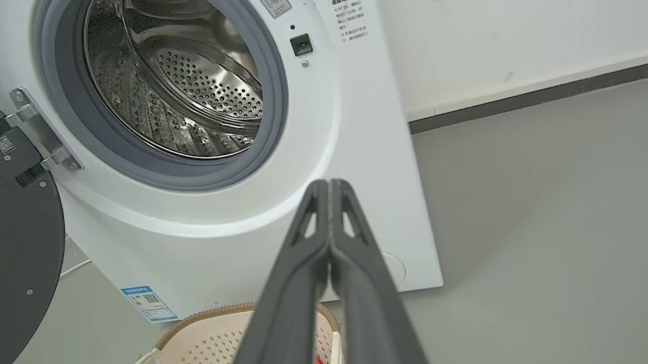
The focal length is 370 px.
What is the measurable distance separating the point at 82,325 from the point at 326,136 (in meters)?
0.848

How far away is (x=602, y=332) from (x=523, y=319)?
104mm

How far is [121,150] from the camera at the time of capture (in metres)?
0.564

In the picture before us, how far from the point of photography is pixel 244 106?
876 mm

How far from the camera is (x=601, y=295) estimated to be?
0.565 metres

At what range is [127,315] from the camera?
87.9 cm

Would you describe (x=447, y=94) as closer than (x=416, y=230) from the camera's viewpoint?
No

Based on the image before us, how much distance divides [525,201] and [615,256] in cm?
19.3

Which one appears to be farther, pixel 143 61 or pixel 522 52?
pixel 522 52

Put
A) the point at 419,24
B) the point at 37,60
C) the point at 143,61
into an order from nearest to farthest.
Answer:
the point at 37,60 < the point at 143,61 < the point at 419,24

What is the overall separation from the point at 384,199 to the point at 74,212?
511mm

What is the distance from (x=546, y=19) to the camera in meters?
0.900

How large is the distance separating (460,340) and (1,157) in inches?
28.19

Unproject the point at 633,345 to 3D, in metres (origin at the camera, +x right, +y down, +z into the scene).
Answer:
(0.427, 0.227, 0.495)

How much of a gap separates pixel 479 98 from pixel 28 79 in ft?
3.288

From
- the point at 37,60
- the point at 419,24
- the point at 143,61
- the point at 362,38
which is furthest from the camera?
the point at 419,24

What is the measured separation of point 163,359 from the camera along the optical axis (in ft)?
1.843

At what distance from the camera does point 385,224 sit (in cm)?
56.1

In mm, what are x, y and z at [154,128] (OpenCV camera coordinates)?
(-338, -106, 717)

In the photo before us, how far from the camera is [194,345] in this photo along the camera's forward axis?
60.3 centimetres

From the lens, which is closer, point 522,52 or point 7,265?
point 7,265

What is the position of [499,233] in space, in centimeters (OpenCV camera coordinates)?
(34.6, 10.1, 72.7)

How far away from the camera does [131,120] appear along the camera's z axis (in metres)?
0.704
